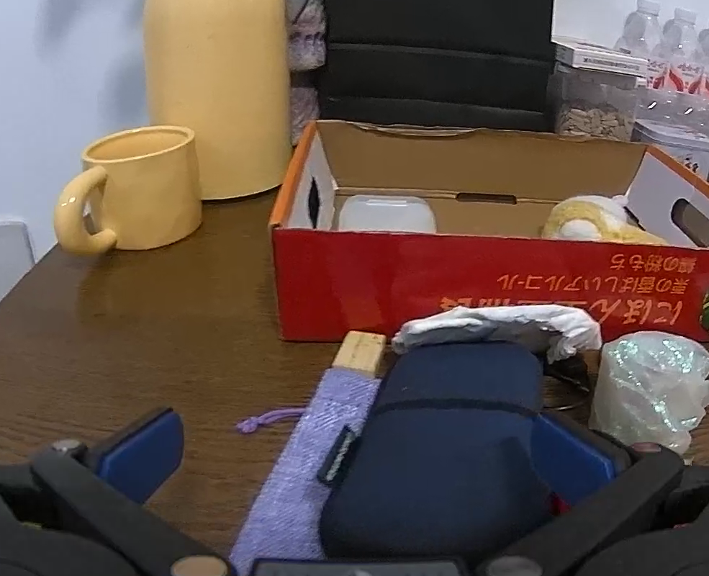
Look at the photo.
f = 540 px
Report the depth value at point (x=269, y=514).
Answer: 195 millimetres
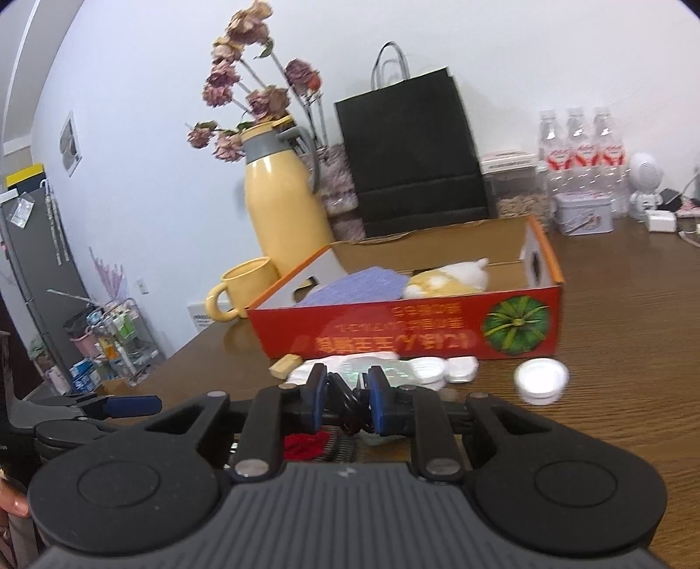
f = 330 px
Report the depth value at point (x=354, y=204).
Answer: 675 millimetres
